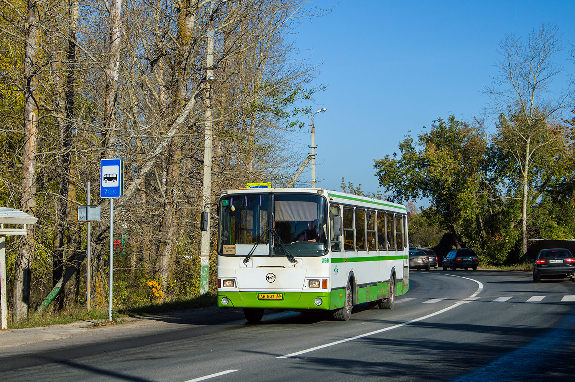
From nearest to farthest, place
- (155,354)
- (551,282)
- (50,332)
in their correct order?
(155,354) → (50,332) → (551,282)

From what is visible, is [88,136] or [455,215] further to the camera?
[455,215]

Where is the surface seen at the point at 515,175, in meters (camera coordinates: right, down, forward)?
(20.15, -1.36, 54.75)

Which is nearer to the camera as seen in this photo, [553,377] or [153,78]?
[553,377]

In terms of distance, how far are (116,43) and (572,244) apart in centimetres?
3671

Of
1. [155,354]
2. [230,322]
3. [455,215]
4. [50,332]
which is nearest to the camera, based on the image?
[155,354]

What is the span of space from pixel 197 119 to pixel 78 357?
38.5ft

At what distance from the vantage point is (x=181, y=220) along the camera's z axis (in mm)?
21688

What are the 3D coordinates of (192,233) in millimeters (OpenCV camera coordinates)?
(-3332, 1502, 21656)

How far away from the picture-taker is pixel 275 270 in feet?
43.7

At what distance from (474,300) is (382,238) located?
4958 mm

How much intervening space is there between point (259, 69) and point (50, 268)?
15.3m

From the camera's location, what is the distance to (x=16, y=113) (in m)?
18.0

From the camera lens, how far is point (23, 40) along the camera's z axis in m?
15.7

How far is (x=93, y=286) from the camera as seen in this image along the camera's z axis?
18.9 m

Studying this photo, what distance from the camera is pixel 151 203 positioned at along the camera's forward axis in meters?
20.3

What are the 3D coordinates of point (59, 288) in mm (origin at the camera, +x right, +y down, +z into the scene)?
(-6648, 2847, 18031)

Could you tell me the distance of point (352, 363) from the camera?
8.64 meters

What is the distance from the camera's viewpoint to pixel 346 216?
1466 centimetres

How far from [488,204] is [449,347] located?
47999mm

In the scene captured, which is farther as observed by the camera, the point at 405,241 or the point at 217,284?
the point at 405,241

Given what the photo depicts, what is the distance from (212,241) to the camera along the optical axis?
22.1 meters

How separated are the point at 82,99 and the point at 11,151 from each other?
2.62 meters
